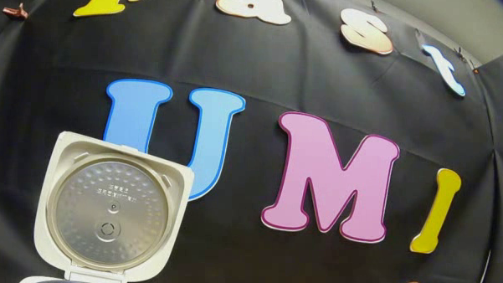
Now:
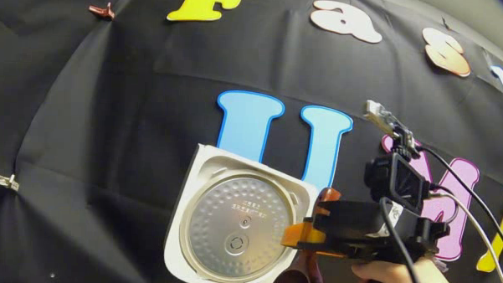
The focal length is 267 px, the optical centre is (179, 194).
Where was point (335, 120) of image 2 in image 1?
[225, 101]
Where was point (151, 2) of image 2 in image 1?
[65, 0]
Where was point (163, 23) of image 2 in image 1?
[69, 20]
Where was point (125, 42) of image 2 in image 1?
[33, 40]
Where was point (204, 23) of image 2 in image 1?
[107, 17]
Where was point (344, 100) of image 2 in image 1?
[239, 81]
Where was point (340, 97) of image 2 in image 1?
[234, 79]
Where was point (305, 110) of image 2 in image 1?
[194, 94]
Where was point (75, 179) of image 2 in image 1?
out of view
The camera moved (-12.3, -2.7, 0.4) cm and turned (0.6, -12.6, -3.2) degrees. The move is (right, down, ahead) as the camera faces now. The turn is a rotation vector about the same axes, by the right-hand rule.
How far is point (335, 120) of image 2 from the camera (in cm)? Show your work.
In image 1: (225, 101)
Lens distortion: too large to triangulate
Depth ≈ 52.5 cm
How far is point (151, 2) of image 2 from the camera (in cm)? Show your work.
In image 1: (65, 0)
Lens distortion: too large to triangulate
Depth ≈ 75.8 cm
